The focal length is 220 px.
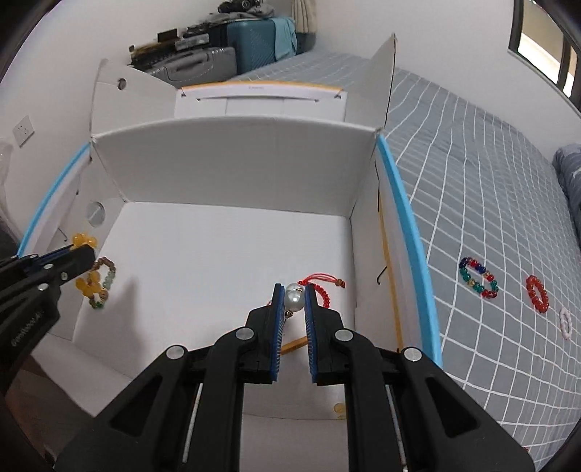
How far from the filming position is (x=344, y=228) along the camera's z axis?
25.7 centimetres

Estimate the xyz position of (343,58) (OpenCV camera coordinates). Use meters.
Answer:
(0.224, -0.839, 0.792)

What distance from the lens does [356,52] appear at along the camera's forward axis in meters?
0.821

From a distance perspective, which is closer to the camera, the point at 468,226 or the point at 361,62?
the point at 468,226

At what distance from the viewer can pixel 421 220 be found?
27.8cm

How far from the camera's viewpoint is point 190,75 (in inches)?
22.39

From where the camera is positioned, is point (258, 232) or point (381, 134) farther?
point (258, 232)

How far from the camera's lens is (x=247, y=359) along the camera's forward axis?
0.214 feet

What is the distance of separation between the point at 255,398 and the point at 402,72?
3.887ft

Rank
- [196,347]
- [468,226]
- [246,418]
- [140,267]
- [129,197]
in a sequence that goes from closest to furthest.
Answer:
[246,418] < [196,347] < [140,267] < [129,197] < [468,226]

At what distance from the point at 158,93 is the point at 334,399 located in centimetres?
51.0

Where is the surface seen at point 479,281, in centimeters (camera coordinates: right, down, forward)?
(24.6, 6.0, 22.1)

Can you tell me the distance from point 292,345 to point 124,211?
290 mm

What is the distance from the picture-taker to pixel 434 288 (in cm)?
21.4

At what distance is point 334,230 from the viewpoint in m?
0.255

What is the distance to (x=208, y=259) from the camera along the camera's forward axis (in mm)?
225

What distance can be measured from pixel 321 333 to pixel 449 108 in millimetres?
961
